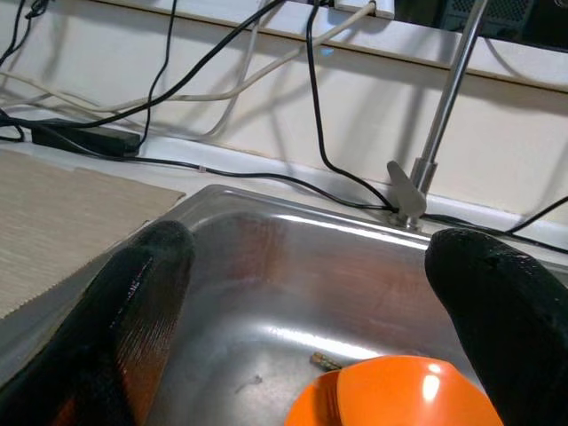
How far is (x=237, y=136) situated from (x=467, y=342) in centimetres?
48.2

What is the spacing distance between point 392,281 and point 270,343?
175 mm

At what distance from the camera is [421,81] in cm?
47.0

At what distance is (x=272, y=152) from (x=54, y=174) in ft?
0.922

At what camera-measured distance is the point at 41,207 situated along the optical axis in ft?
1.041

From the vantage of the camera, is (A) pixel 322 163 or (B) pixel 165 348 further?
(A) pixel 322 163

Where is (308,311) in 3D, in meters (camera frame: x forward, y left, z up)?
(0.469, -0.031, -0.139)

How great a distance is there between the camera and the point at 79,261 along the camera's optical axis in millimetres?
250

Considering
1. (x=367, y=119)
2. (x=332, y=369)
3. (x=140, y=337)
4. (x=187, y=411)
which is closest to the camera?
(x=140, y=337)

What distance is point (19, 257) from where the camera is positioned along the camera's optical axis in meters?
0.240

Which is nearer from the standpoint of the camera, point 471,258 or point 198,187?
point 471,258

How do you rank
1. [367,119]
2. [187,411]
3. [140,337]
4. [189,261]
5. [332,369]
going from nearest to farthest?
[140,337], [189,261], [187,411], [332,369], [367,119]

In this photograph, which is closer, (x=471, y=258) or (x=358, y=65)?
(x=471, y=258)

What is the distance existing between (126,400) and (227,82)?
1.607ft

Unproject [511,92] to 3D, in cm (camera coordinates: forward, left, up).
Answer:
(45.3, -29.2, 14.7)

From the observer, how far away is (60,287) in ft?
0.710

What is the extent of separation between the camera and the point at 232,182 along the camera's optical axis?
0.504 meters

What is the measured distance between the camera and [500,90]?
1.488 ft

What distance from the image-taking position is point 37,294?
0.688 feet

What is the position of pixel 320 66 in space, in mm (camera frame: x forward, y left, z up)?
(480, -49, 191)

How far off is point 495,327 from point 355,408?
0.317 meters

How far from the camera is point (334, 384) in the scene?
0.357 m

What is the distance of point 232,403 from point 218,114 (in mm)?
377
